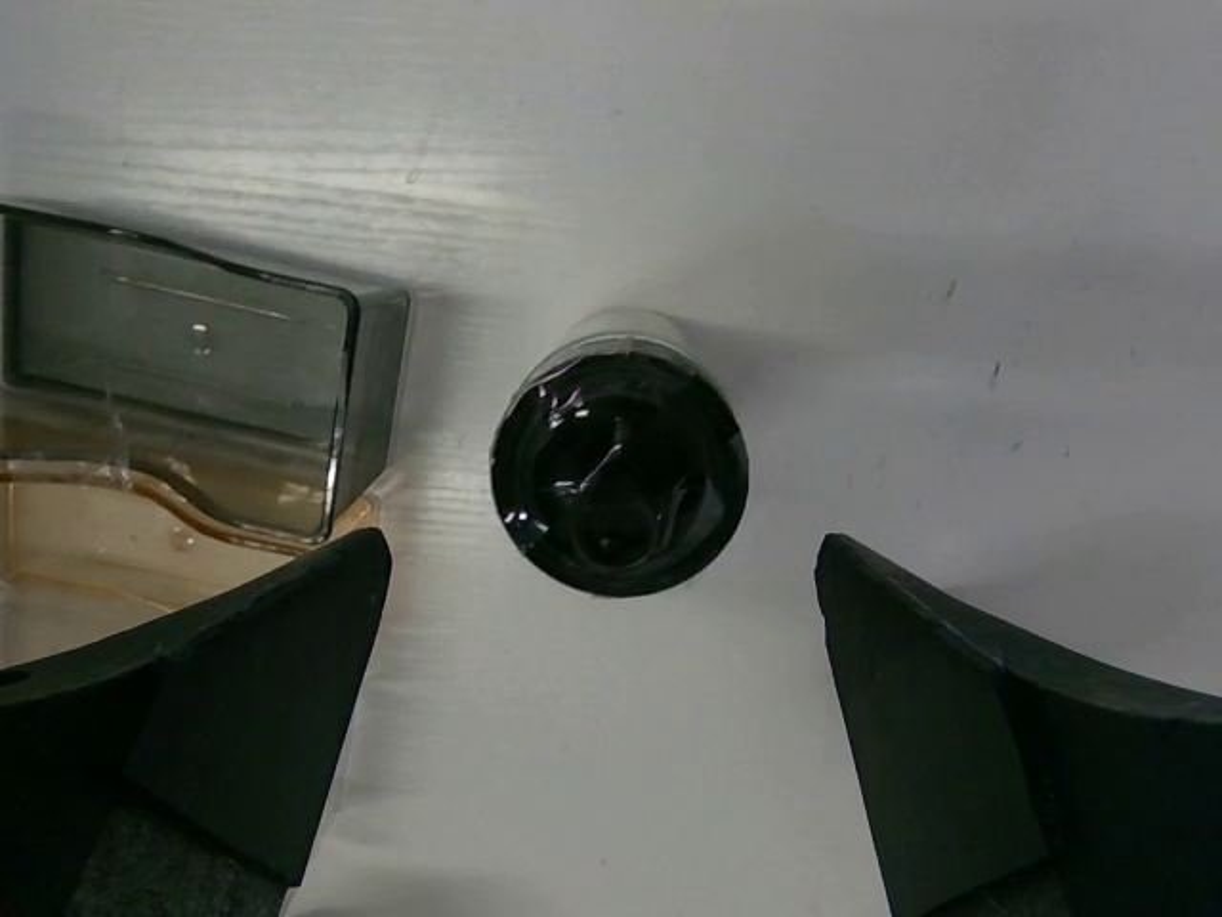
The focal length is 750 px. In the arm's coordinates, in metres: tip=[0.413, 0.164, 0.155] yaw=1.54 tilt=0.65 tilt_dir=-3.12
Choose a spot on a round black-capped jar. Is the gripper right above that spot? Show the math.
Round black-capped jar: at (619, 467)
Spot straight below the gripper: (607, 516)
Error right in the picture: about 0.002 m
Error up in the picture: about 0.011 m
Picture right, in the arm's axes = (cos(yaw), sin(yaw)) = (cos(1.54), sin(1.54)) = (0.031, 1.000)
Picture up, in the arm's axes = (-sin(yaw), cos(yaw)) = (-1.000, 0.031)
Move = error right * picture right + error up * picture up = 0.002 * (0.031, 1.000) + 0.011 * (-1.000, 0.031) = (-0.011, 0.002) m
Goal = tip + move = (0.413, 0.164) + (-0.011, 0.002) = (0.402, 0.166) m
Length of the move = sqrt((-0.011)^2 + 0.002^2) = 0.011 m
Lined up (within 0.02 m)? 0.011 < 0.02, so yes
